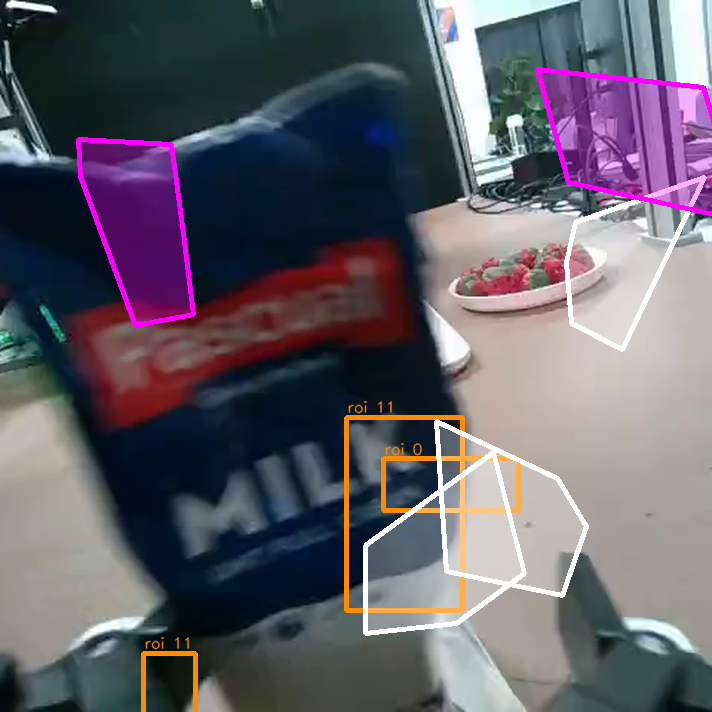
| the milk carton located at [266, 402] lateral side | left |
